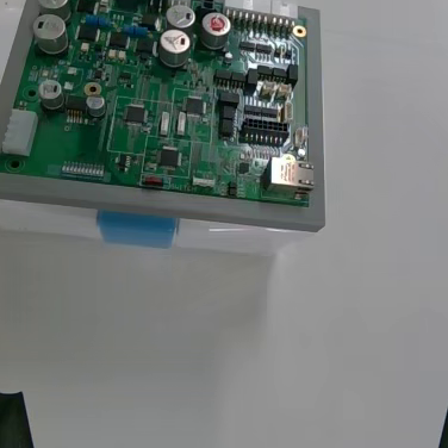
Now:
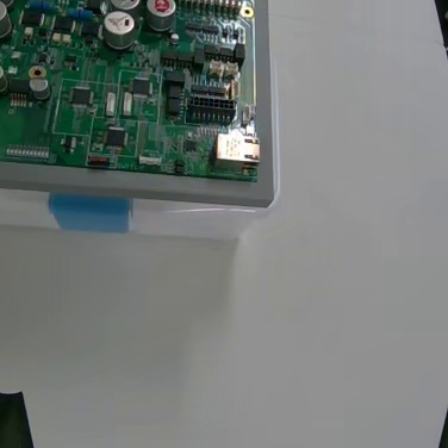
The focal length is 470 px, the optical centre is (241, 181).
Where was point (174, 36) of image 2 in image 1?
[228, 55]
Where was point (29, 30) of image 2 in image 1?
[85, 46]
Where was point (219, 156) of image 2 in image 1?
[273, 181]
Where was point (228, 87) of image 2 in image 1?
[280, 108]
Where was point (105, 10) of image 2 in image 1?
[159, 26]
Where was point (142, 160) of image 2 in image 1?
[195, 181]
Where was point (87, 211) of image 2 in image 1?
[135, 228]
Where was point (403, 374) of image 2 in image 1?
[440, 401]
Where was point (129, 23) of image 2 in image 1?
[185, 41]
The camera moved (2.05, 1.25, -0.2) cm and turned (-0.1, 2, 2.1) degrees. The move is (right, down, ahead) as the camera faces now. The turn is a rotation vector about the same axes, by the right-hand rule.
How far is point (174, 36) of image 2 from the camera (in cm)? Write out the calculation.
In image 1: (228, 55)
Lens distortion: small
Corrected for the turn = (228, 55) rotated by (0.1, -2, -2.1) degrees = (207, 55)
Parallax in x = 207 - 174 = 33 px
Pixels from centre = 207 - 241 = -34 px
Depth = (focal length * move right - pixels from centre * move ahead) / parallax = (470 * 2.05 - (-34) * (-0.2)) / 33 = (963.5 - 6.8) / 33 = 956.7 / 33 = 29.0 cm
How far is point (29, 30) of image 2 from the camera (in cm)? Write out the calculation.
In image 1: (85, 46)
Lens distortion: small
Corrected for the turn = (85, 46) rotated by (0.1, -2, -2.1) degrees = (62, 50)
Parallax in x = 62 - 29 = 33 px
Pixels from centre = 62 - 241 = -179 px
Depth = (focal length * move right - pixels from centre * move ahead) / parallax = (470 * 2.05 - (-179) * (-0.2)) / 33 = (963.5 - 35.8) / 33 = 927.7 / 33 = 28.1 cm
